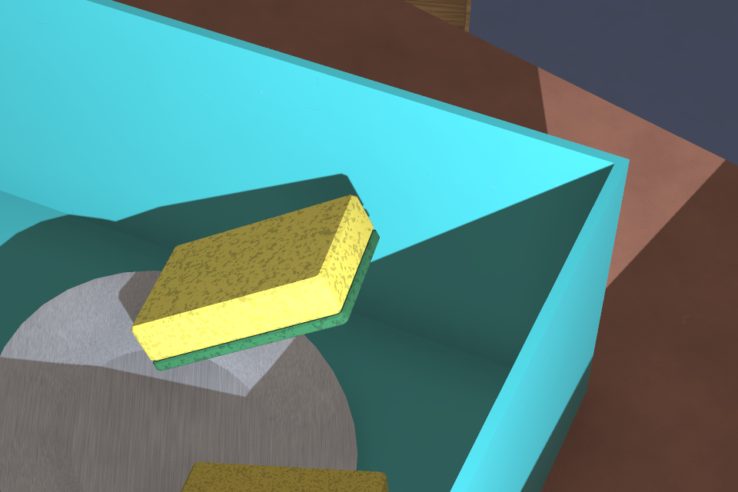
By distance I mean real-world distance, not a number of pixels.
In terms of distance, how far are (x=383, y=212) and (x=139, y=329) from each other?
141 millimetres

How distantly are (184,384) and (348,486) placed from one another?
125mm

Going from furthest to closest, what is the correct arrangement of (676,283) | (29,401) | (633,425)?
1. (676,283)
2. (633,425)
3. (29,401)

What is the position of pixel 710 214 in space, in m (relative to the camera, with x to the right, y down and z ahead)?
(0.204, -0.019, 0.996)

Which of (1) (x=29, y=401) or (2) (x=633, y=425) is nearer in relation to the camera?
(1) (x=29, y=401)

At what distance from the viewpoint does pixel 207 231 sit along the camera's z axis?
93.5cm

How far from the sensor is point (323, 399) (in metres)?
0.870

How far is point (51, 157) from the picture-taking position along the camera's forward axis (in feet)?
3.116

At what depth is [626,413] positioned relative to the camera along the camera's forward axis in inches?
35.05

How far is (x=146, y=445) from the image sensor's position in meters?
0.834

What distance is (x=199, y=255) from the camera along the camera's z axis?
0.849 meters

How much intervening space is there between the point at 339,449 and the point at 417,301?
0.315ft

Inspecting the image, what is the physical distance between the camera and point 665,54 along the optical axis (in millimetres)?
2433

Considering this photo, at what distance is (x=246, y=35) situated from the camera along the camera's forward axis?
1102 millimetres

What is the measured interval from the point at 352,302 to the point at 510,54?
35.3 centimetres

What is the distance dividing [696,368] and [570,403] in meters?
0.096

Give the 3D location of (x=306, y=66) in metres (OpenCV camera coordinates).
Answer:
(-0.031, -0.088, 0.818)

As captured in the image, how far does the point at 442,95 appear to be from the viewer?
106.5cm

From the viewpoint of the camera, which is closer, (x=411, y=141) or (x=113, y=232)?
(x=411, y=141)

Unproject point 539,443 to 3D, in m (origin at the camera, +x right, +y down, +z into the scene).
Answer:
(0.081, 0.093, 0.793)

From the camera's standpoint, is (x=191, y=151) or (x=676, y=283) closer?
(x=191, y=151)

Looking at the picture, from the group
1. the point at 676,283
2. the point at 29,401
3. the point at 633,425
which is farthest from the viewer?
the point at 676,283
